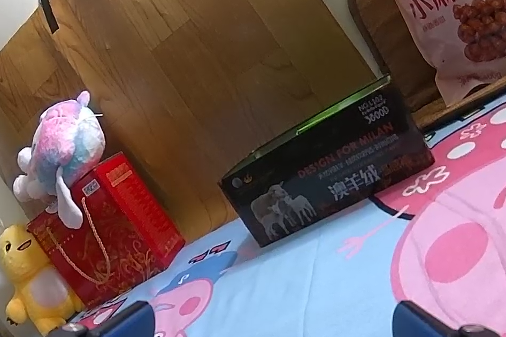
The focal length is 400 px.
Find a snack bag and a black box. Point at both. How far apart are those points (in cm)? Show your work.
Snack bag: pixel (464, 13), depth ≈ 38.7 cm
Black box: pixel (330, 184), depth ≈ 36.9 cm
Difference across the image ≈ 27.0 cm
Depth difference = 38.7 - 36.9 = 1.8 cm
Straight-line distance = √(difference across the image² + depth difference²) = √(27.0² + 1.8²) = 27.1 cm
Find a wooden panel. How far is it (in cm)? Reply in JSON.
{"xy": [186, 45], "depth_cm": 56.2}
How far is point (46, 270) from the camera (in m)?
0.635
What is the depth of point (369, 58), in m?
0.539
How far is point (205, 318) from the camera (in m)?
0.339
